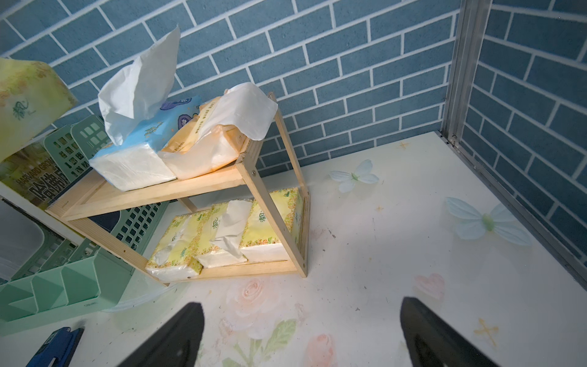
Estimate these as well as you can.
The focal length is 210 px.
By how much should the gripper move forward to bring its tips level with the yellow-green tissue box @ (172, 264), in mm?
218

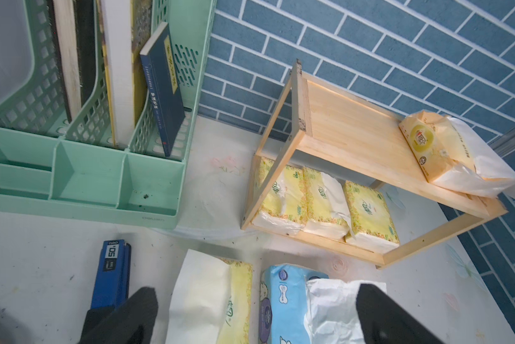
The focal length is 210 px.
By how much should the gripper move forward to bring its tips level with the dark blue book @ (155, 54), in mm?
295

